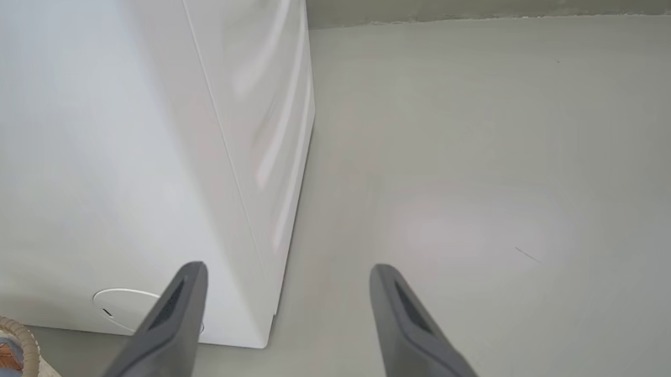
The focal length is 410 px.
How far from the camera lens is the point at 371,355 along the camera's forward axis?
0.407 m

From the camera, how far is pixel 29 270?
309 millimetres

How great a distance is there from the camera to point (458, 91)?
27.01 inches

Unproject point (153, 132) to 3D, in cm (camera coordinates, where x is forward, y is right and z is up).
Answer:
(19.6, -9.1, 2.9)

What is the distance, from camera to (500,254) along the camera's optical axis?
0.481 m

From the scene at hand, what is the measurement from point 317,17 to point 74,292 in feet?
2.302

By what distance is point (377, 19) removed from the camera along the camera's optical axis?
84.5 cm

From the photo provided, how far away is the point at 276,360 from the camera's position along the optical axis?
405 mm

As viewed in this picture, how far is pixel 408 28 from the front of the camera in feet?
2.730

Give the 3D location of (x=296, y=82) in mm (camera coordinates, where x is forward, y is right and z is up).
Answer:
(490, -47, 126)

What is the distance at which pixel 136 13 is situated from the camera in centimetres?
16.2

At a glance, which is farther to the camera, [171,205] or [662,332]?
[662,332]

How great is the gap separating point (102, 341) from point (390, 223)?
0.358m

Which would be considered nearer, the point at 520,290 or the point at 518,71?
the point at 520,290

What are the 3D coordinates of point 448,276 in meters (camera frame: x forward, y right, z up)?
(0.463, 0.121, -0.096)

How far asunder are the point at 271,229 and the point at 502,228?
276 millimetres

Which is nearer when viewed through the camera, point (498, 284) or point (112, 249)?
point (112, 249)

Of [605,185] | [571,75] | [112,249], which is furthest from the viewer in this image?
[571,75]

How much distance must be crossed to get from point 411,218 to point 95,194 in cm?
37.5

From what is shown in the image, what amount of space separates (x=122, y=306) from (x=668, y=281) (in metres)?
0.537

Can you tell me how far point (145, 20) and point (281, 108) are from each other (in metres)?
0.257

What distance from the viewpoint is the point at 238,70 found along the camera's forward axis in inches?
11.46

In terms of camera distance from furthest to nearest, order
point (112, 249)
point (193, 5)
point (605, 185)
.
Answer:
point (605, 185) → point (112, 249) → point (193, 5)
